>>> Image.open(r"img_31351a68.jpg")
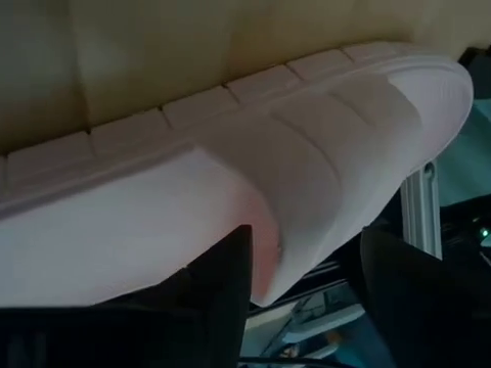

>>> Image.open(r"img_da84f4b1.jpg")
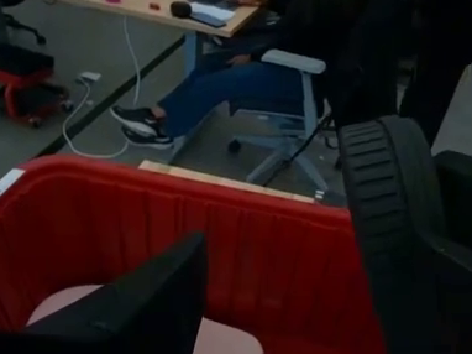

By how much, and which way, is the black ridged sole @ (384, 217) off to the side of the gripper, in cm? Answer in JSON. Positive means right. {"right_cm": 2.0}
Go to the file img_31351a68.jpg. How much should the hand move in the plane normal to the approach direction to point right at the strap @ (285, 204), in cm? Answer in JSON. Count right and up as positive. {"right_cm": -0.8, "up_cm": 1.6}
